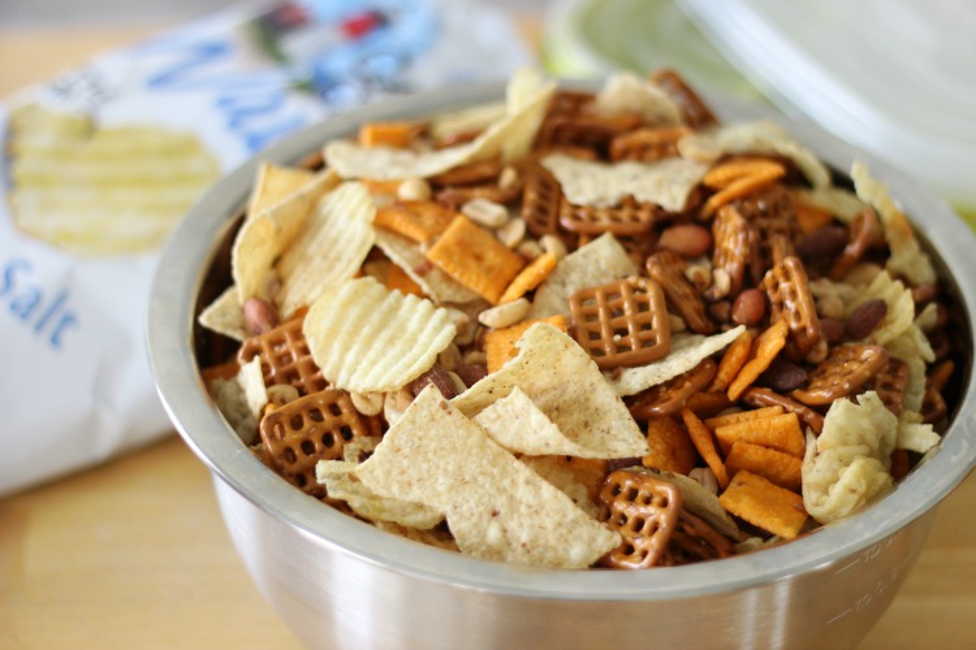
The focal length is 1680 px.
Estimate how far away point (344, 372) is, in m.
0.486
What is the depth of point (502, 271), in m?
0.512
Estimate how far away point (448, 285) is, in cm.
50.9
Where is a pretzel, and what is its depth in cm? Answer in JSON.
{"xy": [310, 434], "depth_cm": 47.8}
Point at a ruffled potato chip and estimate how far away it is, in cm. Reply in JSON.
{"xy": [375, 336], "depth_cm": 49.3}
